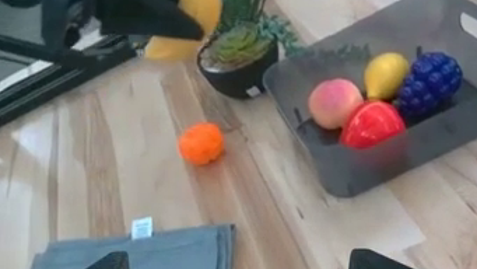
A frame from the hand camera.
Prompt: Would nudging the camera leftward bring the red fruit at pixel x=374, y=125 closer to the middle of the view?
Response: no

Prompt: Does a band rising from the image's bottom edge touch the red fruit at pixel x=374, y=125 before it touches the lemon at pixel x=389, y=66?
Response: yes

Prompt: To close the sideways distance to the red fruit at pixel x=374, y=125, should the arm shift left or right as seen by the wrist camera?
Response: right

